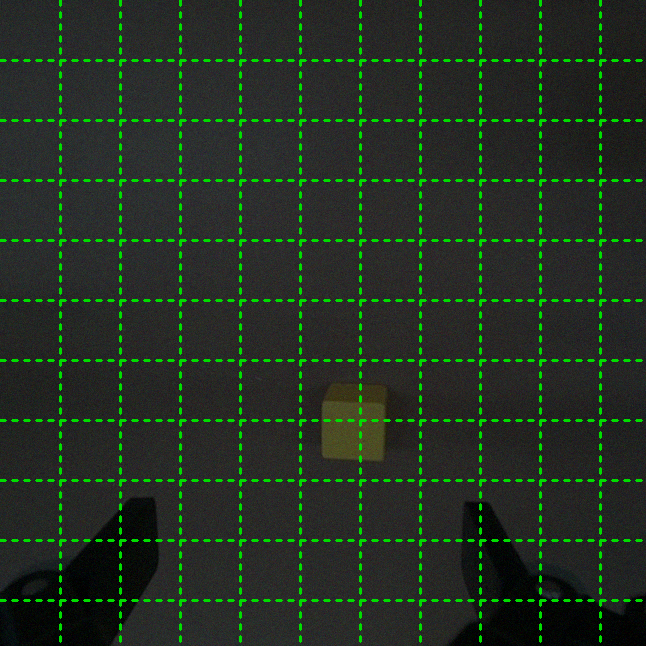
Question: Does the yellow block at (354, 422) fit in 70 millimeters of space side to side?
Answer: yes

